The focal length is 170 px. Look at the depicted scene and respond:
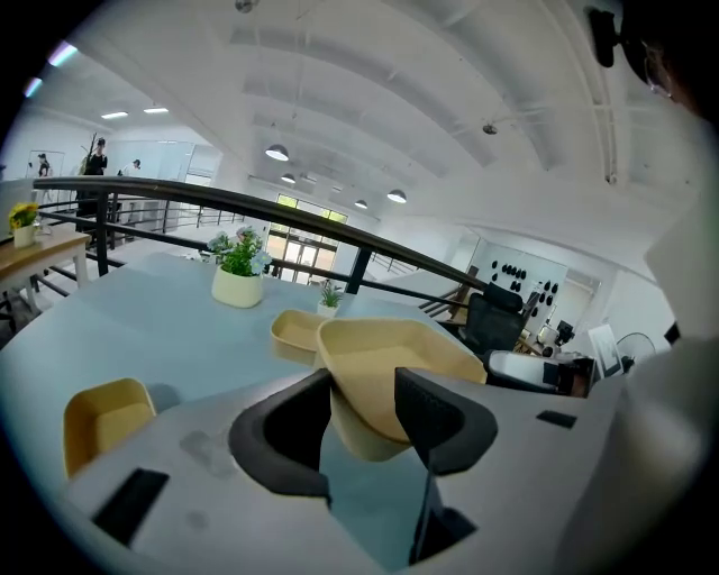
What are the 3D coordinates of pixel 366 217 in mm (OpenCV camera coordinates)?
(152, -2612, 6059)

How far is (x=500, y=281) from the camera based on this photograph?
4.055m

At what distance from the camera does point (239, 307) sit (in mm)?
351

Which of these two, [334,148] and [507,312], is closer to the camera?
[507,312]

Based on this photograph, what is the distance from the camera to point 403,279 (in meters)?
2.758

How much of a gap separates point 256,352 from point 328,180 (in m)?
6.059

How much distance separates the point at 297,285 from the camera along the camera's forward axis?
60.2 cm

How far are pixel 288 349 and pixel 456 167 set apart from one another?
194.23 inches

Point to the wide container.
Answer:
(387, 365)

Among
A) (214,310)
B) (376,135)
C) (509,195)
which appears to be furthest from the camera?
(376,135)

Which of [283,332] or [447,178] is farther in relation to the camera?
[447,178]

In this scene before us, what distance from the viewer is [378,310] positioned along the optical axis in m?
0.656

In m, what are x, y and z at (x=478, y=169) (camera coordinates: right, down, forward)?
(2.699, -2.781, 3.057)

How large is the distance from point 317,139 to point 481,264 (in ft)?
19.085

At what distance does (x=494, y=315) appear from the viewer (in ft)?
3.741

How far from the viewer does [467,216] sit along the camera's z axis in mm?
3530

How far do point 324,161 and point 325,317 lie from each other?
5.484 metres

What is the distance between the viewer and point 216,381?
17.9 cm
